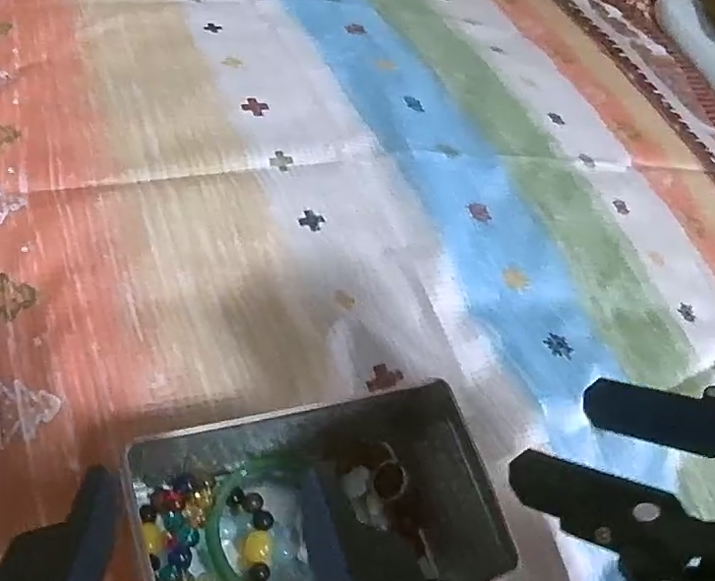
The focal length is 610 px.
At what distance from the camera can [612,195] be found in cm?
54.5

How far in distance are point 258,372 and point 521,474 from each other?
173 mm

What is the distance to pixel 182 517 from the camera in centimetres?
23.7

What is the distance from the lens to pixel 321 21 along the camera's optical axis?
544 millimetres

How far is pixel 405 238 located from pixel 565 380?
0.139 m

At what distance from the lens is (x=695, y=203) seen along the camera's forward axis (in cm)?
62.6

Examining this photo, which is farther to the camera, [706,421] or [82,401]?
[82,401]

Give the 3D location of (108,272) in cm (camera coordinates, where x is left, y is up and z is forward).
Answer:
(13.3, 1.1, 30.7)

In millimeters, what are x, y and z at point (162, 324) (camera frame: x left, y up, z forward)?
(100, -17, 301)

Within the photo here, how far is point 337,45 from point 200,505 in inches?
16.78

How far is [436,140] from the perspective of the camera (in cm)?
47.9

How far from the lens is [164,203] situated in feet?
1.144

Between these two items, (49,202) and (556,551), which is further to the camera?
(49,202)

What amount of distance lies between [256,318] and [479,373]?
13.4cm

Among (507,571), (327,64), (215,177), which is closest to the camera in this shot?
(507,571)

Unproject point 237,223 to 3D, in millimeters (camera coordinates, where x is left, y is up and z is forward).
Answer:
(72, 41, 359)

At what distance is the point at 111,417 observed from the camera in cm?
25.9

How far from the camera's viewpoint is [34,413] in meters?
0.243

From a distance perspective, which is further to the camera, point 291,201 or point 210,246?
point 291,201

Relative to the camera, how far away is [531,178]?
19.71 inches

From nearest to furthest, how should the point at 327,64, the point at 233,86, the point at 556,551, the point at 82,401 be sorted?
1. the point at 82,401
2. the point at 556,551
3. the point at 233,86
4. the point at 327,64

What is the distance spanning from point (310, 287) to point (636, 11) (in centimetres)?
103.4

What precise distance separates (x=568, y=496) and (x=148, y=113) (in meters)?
0.362
